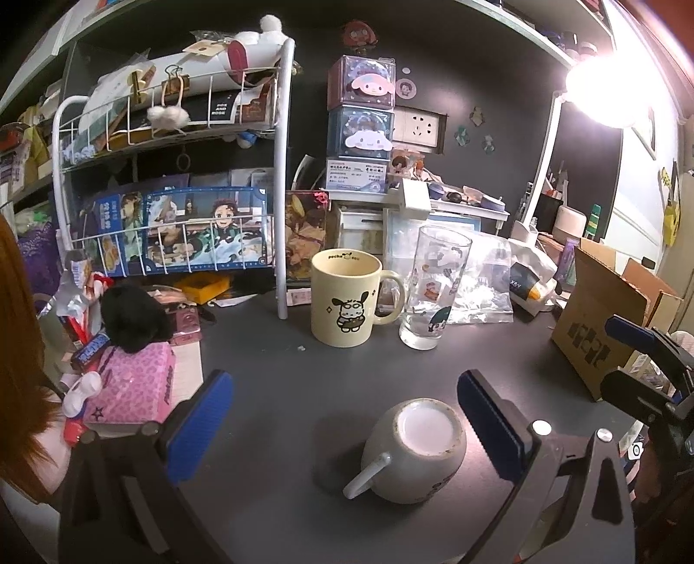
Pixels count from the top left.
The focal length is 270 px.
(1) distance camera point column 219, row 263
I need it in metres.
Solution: 0.306 meters
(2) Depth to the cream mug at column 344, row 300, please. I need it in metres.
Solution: 0.279 meters
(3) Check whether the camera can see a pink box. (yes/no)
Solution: Yes
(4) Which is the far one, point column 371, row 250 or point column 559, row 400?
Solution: Point column 371, row 250
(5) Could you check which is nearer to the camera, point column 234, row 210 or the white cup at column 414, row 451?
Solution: The white cup at column 414, row 451
